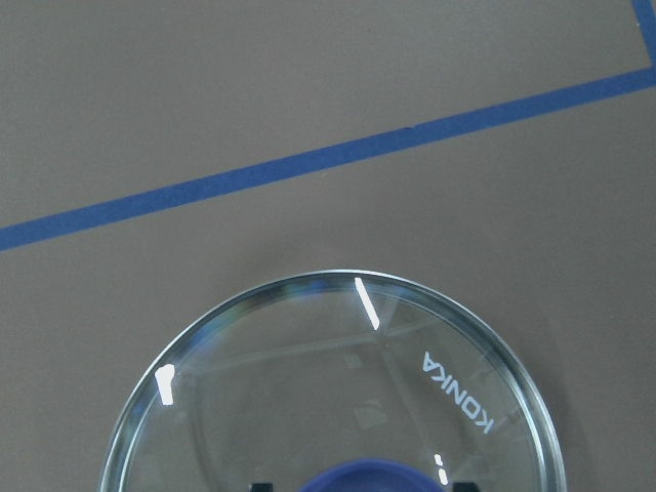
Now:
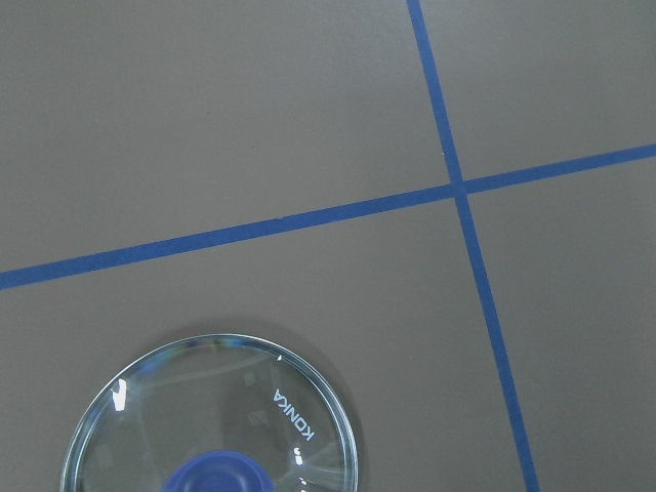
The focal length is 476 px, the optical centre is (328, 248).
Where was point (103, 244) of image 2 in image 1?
[180, 172]
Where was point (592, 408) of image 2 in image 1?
out of view
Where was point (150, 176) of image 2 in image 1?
[235, 79]
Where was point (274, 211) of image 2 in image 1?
[403, 117]
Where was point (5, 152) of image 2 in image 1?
[52, 58]
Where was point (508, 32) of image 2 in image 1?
out of view
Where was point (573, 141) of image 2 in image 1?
out of view
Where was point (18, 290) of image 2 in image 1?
[77, 237]
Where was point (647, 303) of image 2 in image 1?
out of view
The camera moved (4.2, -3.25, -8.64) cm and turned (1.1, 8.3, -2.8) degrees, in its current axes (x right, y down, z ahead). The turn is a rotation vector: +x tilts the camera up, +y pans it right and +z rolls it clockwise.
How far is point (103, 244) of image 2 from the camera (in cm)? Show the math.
In image 1: (180, 172)
Lens distortion: small
With the camera's turn undone = (180, 172) rotated by (-1.1, -8.3, 2.8) degrees = (105, 168)
Parallax in y = 168 - 244 = -76 px
Pixels from centre = 168 - 248 = -80 px
Depth = (focal length × move down - pixels from centre × move ahead) / parallax = (476 × (-3.25) - (-80) × (-8.64)) / (-76) = (-1547 - 691.2) / (-76) = -2238.2 / (-76) = 29.4 cm
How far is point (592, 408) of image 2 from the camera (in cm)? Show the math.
In image 1: out of view, so can't triangulate
Depth by eye ≈ 35.3 cm
